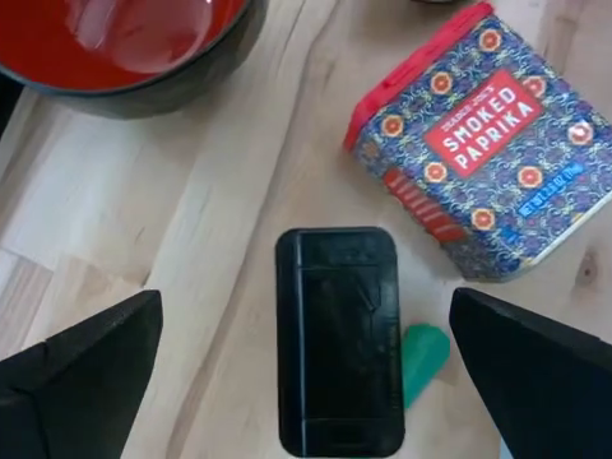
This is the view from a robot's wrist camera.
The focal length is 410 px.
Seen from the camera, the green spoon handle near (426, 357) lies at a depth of 18 centimeters.
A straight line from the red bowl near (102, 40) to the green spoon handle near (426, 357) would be 19 centimeters long.
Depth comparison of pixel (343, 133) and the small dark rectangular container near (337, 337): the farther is pixel (343, 133).
